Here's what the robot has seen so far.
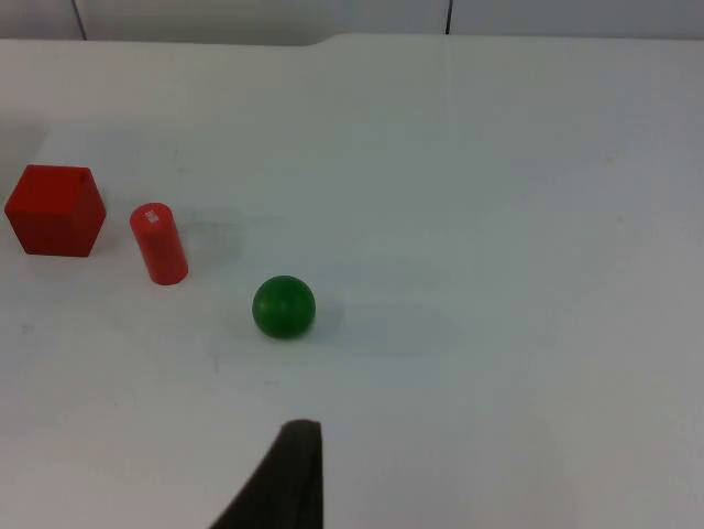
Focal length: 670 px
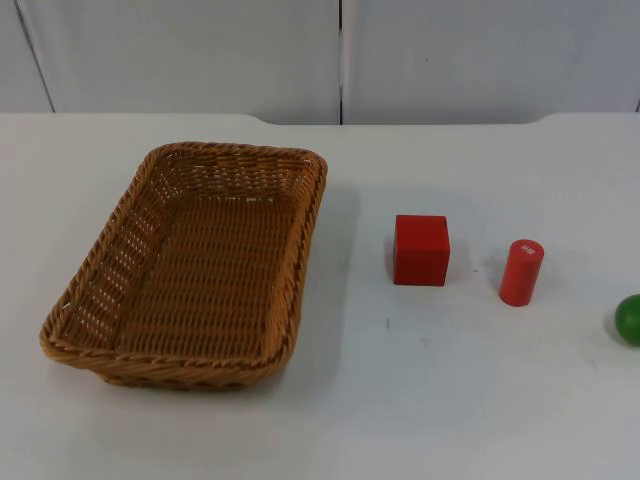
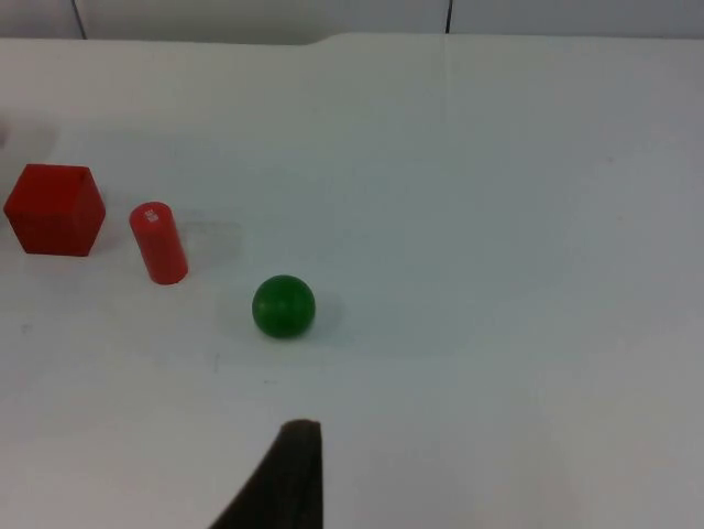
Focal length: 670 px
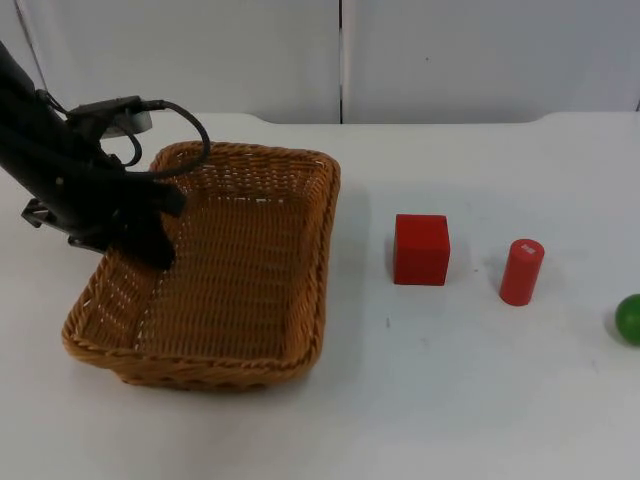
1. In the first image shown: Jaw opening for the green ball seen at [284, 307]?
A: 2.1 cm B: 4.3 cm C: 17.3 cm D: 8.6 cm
B
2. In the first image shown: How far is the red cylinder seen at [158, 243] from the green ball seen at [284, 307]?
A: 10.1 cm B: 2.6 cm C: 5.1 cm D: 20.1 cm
A
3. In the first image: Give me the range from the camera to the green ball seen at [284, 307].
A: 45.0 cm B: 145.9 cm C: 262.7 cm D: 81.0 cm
A
